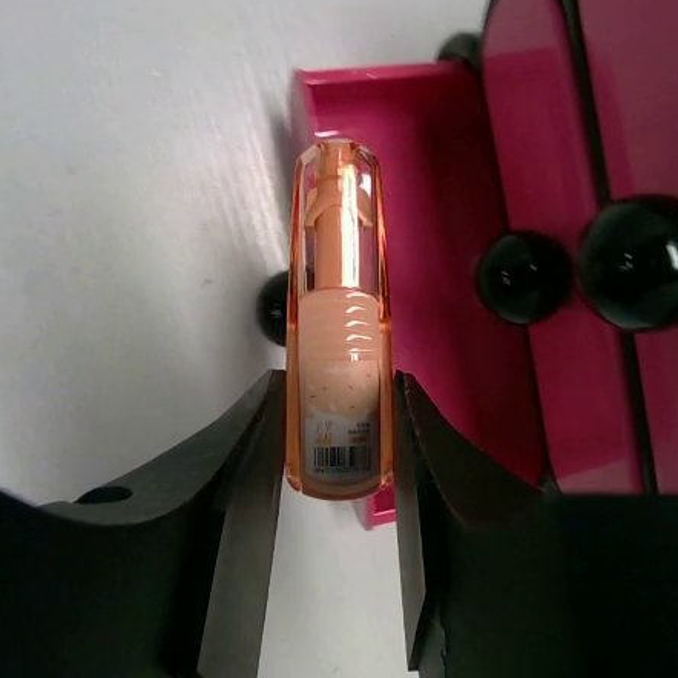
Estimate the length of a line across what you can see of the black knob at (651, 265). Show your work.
True size ≈ 2.8 cm
Edges: (651, 197), (651, 329)
Size in the image = 329 - 197 = 132 px
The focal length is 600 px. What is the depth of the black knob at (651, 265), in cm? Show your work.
Distance from the camera = focal length · true size / size in the image = 600 · 2.8 / 132 = 12.7 cm
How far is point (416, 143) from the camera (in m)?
0.26
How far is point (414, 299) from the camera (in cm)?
26.4
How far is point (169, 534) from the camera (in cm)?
5.3
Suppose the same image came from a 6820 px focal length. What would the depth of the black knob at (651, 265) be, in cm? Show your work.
Distance from the camera = focal length · true size / size in the image = 6820 · 2.8 / 132 = 144.7 cm
